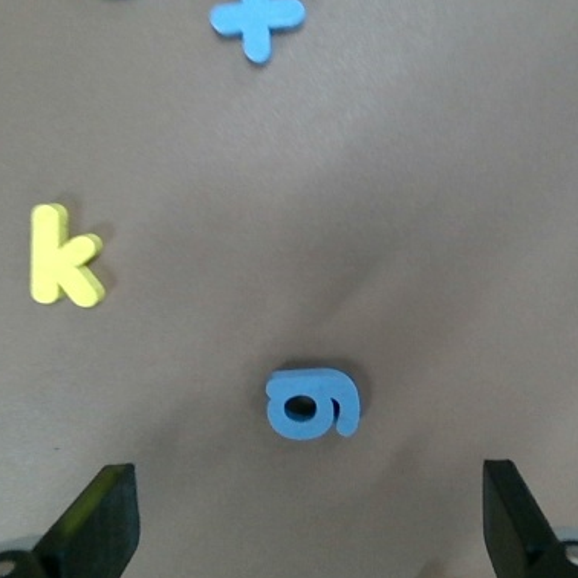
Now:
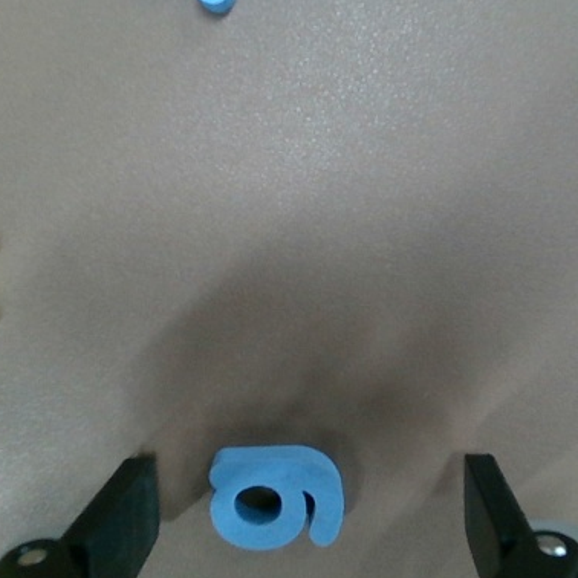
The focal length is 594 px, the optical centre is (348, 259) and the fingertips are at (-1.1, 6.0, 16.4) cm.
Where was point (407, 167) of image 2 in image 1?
[398, 169]
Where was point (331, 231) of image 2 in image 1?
[344, 216]
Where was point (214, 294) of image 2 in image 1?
[263, 263]
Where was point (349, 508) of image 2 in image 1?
[364, 410]
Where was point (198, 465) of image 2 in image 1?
[257, 383]
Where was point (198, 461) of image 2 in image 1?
[257, 380]
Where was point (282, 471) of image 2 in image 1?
[316, 385]
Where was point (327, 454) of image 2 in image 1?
[347, 374]
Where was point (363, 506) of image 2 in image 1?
[374, 410]
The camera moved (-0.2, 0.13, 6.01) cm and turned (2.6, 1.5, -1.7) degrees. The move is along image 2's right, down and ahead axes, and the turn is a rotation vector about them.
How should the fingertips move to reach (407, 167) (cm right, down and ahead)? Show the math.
Match in image 1: (398, 169)
Lens distortion: small
With the camera's turn undone = (398, 169) rotated by (-2.6, -1.5, 1.7) degrees = (384, 198)
Disparity in y = 198 − 167 = 31 px
Pixels from centre = 198 − 259 = -61 px
Depth = (focal length × move down − pixels from centre × move ahead) ÷ disparity = (594 × 0.13 − (-61) × 6.01) ÷ 31 = (77.22 − (-366.61)) ÷ 31 = 443.83 ÷ 31 = 14.3 cm
Right of the camera = (x − centre x) × depth ÷ focal length = (407 − 348) × 14.3 ÷ 594 = 1.4 cm
Down from the camera = (y − centre y) × depth ÷ focal length = (167 − 259) × 14.3 ÷ 594 = -2.2 cm
Offset = (right, down, depth) − fingertips = (1.4, -2.2, 14.3) − (-1.1, 6.0, 16.4) = (2.5, -8.2, -2.1) cm
Between the fingers? no
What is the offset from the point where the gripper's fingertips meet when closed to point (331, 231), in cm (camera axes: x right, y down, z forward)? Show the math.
Match in image 1: (344, 216)
Lens distortion: small
With the camera's turn undone = (344, 216) rotated by (-2.6, -1.5, 1.7) degrees = (329, 243)
Disparity in y = 243 − 231 = 12 px
Pixels from centre = 243 − 259 = -16 px
Depth = (focal length × move down − pixels from centre × move ahead) ÷ disparity = (594 × 0.13 − (-16) × 6.01) ÷ 12 = (77.22 − (-96.16)) ÷ 12 = 173.38 ÷ 12 = 14.4 cm
Right of the camera = (x − centre x) × depth ÷ focal length = (331 − 348) × 14.4 ÷ 594 = -0.4 cm
Down from the camera = (y − centre y) × depth ÷ focal length = (231 − 259) × 14.4 ÷ 594 = -0.7 cm
Offset = (right, down, depth) − fingertips = (-0.4, -0.7, 14.4) − (-1.1, 6.0, 16.4) = (0.7, -6.7, -2.0) cm
Between the fingers? no
